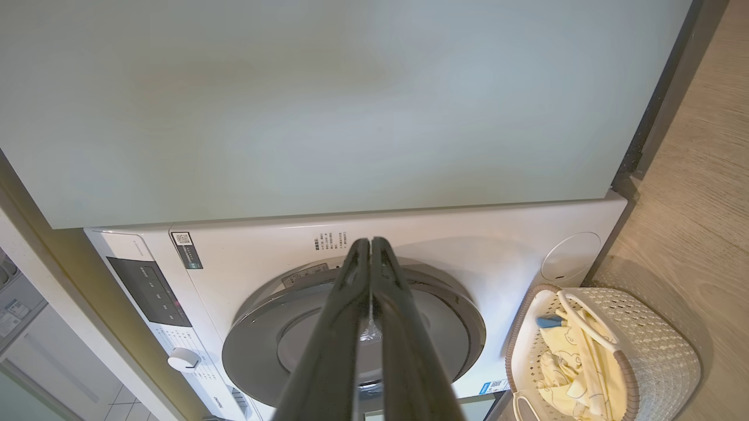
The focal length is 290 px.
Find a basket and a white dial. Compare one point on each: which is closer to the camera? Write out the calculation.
Basket: at (653, 354), depth ≈ 34.4 cm
White dial: at (183, 360), depth ≈ 51.2 cm
Compare the depths: 34.4 < 51.2
Closer: basket
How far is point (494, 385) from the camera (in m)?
0.719
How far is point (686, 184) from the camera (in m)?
0.377
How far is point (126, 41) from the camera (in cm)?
25.6
